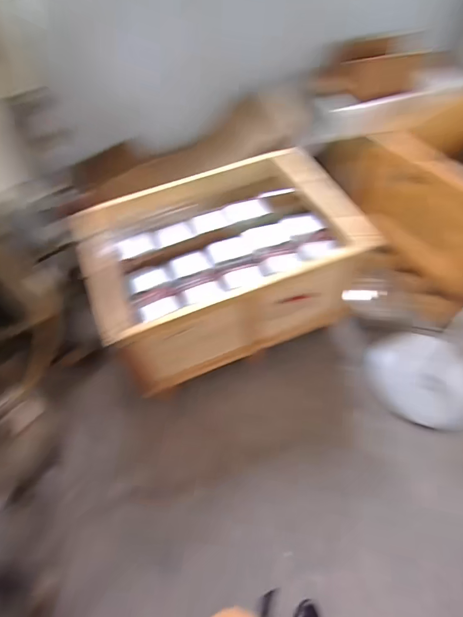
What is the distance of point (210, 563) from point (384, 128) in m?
1.768

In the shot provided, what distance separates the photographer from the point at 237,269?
1.320 meters

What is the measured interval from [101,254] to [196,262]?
0.357m

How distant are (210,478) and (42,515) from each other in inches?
23.53

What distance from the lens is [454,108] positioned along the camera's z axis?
125.3 centimetres

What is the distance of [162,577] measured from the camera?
118.7 cm

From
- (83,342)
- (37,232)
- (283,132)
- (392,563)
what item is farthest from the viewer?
(283,132)

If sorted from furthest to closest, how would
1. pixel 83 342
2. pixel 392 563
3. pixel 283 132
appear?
pixel 283 132, pixel 83 342, pixel 392 563

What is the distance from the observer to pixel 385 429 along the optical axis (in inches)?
53.64

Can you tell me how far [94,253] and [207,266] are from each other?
0.425m

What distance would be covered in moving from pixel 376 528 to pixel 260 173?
144.7 cm

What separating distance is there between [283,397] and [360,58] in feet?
4.800

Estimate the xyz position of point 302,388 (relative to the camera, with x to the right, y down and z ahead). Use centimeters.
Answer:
(29.2, 33.1, 144.4)

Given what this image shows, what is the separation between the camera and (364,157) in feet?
4.669

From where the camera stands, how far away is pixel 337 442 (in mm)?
1366

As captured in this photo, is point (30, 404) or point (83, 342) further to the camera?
point (83, 342)

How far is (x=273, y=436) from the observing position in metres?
1.405

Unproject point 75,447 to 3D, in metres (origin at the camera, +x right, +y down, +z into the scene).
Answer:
(-0.599, 0.533, 1.347)

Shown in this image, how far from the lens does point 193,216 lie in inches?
60.04

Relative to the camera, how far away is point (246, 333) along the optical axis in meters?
1.411

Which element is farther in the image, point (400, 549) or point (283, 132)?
point (283, 132)

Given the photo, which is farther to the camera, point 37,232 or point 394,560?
point 394,560

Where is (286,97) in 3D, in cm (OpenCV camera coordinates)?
(26.7, -101.6, 168.8)
